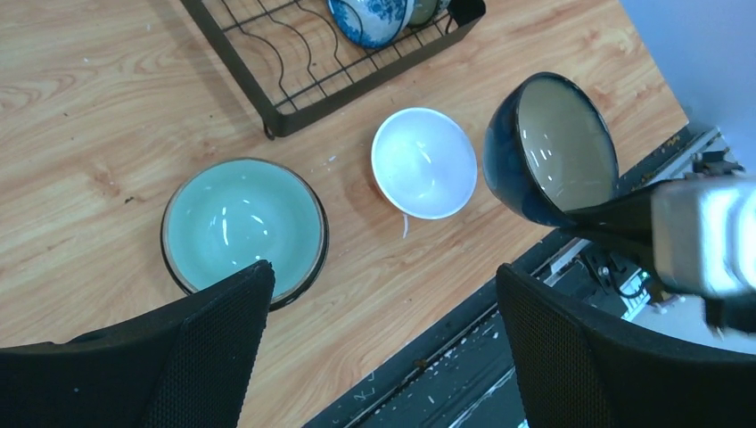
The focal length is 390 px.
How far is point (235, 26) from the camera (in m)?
0.39
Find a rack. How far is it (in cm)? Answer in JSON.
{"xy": [300, 71], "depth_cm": 41.9}
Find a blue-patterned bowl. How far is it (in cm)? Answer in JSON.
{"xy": [371, 20], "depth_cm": 42.6}
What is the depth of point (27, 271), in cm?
31.0
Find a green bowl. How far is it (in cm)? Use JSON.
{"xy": [245, 213], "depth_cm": 33.7}
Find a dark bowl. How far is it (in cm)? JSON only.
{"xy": [581, 160], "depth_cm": 32.3}
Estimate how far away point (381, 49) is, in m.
0.43
